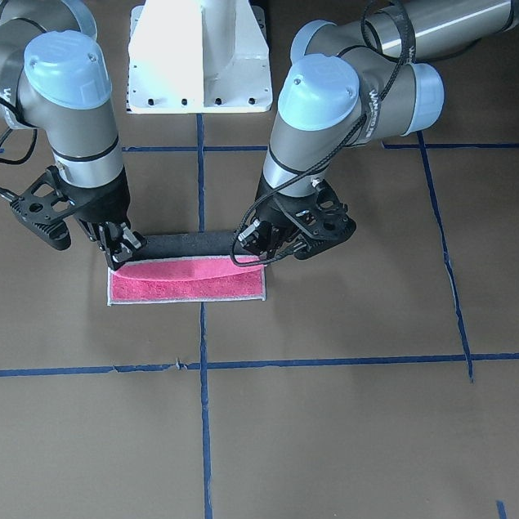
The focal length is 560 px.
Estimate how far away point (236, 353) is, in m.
0.840
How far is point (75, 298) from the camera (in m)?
0.872
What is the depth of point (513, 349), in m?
0.867
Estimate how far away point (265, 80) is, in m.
1.053
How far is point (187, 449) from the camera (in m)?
0.784
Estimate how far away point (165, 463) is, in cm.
77.7
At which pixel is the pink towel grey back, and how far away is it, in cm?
(171, 268), 87.1 cm
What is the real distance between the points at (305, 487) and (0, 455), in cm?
42.0
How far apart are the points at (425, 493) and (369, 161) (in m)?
0.562
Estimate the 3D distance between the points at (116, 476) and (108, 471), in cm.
1.3
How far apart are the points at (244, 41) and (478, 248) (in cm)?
56.5
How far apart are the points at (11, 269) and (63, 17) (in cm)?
39.0
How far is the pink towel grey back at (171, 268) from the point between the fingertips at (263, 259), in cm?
14.3
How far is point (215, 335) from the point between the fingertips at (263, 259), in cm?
13.7
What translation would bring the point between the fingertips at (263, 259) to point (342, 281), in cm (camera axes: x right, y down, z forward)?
12.8, 3.2, 4.2
